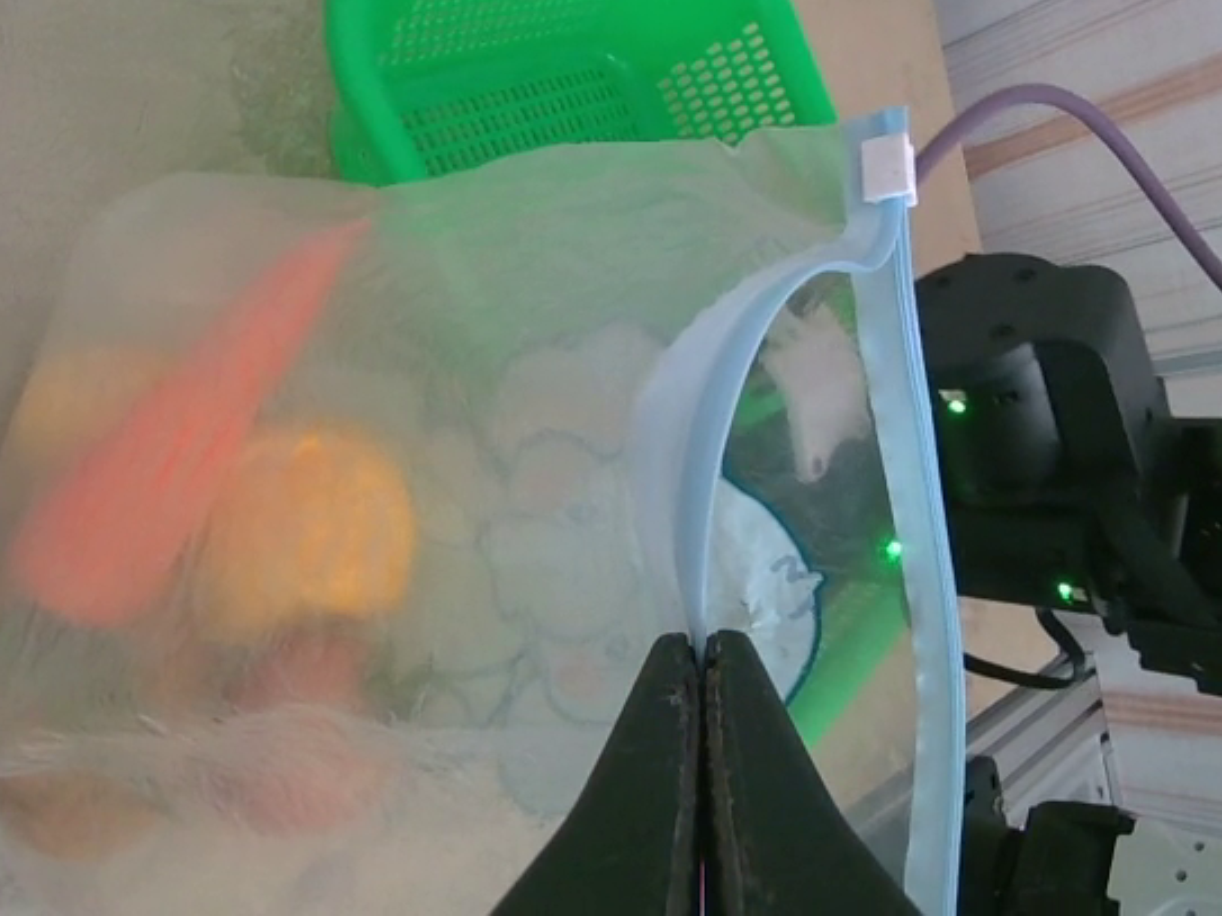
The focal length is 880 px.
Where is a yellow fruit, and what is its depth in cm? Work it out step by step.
Position in the image: (313, 516)
Edges: (303, 426), (303, 617)
Apparent size = 617 - 426 = 191 px
Actual size ≈ 6.6 cm
Depth = focal length × actual size / apparent size = 880 × 6.6 / 191 = 30.4 cm
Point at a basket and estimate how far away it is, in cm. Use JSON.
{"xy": [502, 25], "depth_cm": 41.2}
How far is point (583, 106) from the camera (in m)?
0.479
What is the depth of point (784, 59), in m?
0.464
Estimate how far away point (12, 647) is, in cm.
27.5
